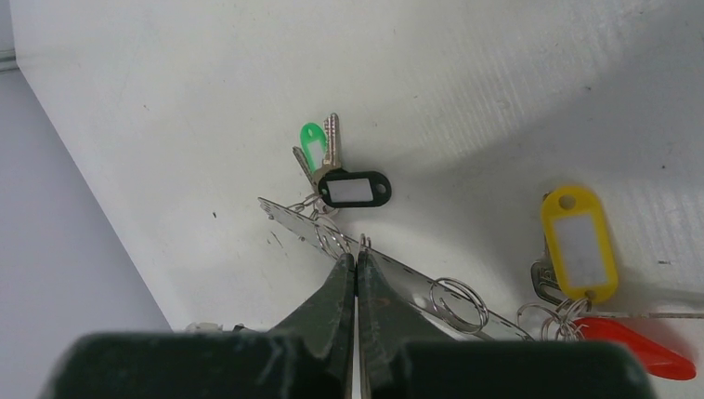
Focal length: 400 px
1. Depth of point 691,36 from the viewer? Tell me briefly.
Around 4.6 inches.
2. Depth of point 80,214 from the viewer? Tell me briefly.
Around 32.9 inches.
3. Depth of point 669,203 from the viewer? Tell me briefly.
Around 5.4 inches.
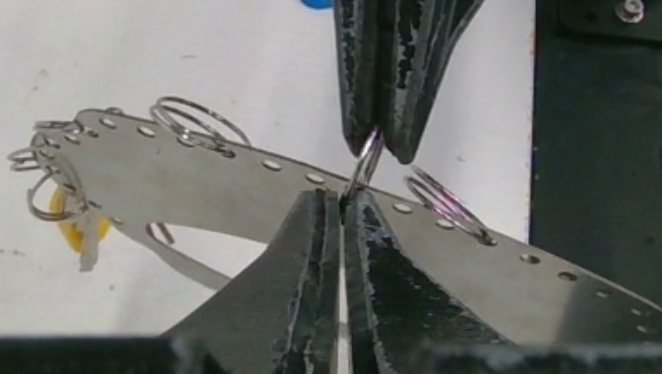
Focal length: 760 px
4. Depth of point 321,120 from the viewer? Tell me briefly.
Around 13.9 inches.
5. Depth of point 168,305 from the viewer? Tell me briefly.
Around 12.6 inches.
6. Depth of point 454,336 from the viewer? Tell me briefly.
Around 3.2 inches.
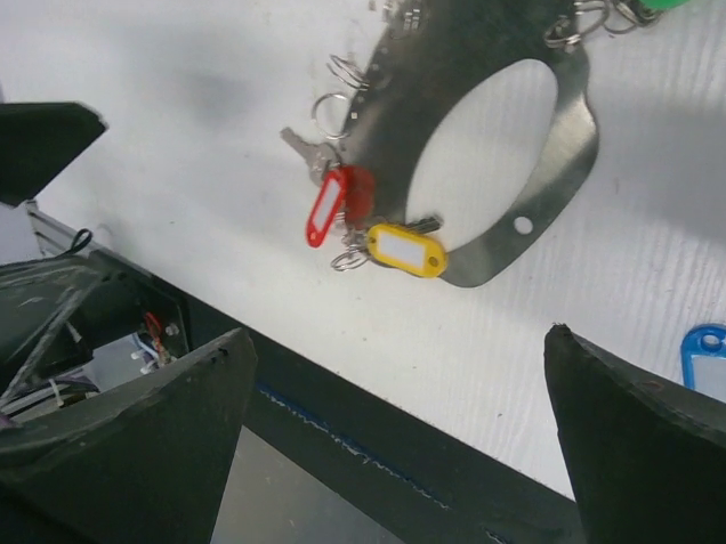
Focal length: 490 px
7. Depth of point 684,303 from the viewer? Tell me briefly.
Around 7.1 inches.
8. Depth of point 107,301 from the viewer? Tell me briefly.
Around 20.5 inches.
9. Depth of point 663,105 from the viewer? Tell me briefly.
Around 6.5 inches.
